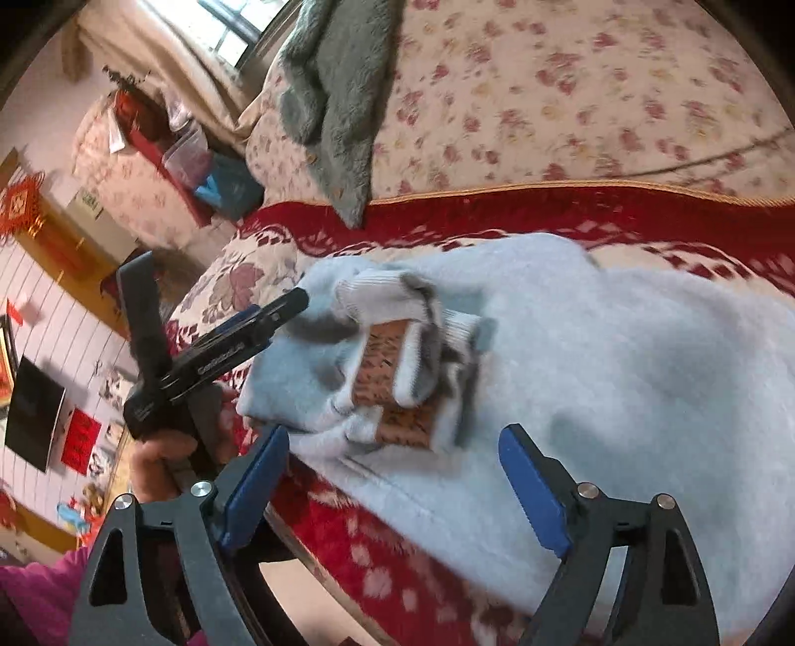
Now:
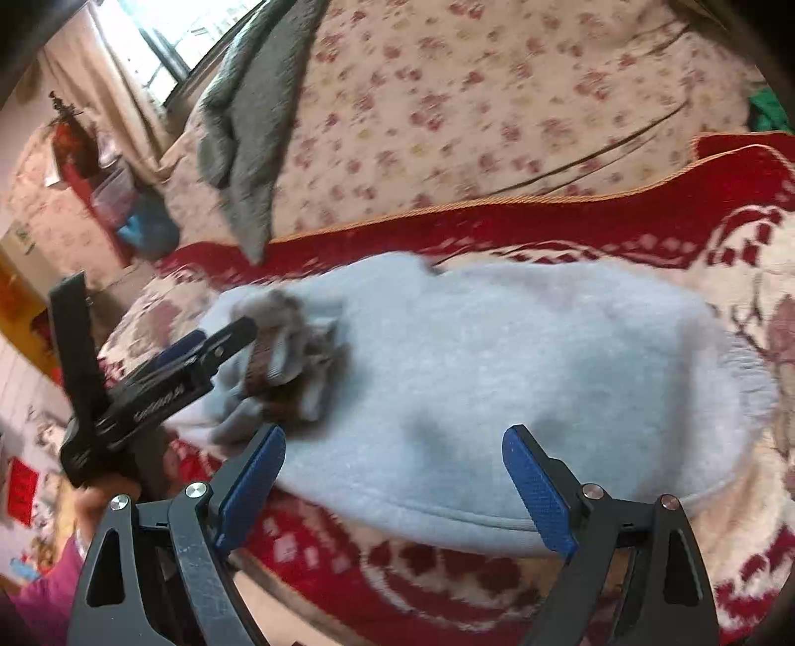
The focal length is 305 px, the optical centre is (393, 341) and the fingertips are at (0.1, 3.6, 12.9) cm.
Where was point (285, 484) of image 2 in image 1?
[385, 516]
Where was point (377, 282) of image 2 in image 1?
[527, 273]
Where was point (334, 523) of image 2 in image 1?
[447, 570]
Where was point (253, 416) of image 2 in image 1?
[363, 440]
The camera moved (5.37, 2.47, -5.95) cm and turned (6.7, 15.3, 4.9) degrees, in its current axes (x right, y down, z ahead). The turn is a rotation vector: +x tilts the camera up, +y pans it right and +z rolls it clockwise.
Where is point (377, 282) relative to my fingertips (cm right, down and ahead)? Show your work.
Match in image 1: (527, 273)
Lens distortion: too large to triangulate
Depth by eye ≈ 28.5 cm
Right of the camera ≈ -1.5 cm
Down from the camera ≈ -5.7 cm
From the fingertips = (right, down, depth) - fingertips = (-1.5, -5.7, 28.5) - (0.1, 3.6, 12.9) = (-1.6, -9.3, 15.6) cm
Would closing now pinch that exact spot? no
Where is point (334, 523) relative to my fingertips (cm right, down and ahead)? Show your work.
Match in image 1: (447, 570)
Lens distortion: too large to triangulate
Depth by eye ≈ 20.1 cm
Right of the camera ≈ -4.5 cm
Down from the camera ≈ 13.9 cm
From the fingertips = (right, down, depth) - fingertips = (-4.5, 13.9, 20.1) - (0.1, 3.6, 12.9) = (-4.6, 10.3, 7.2) cm
Would closing now pinch that exact spot? no
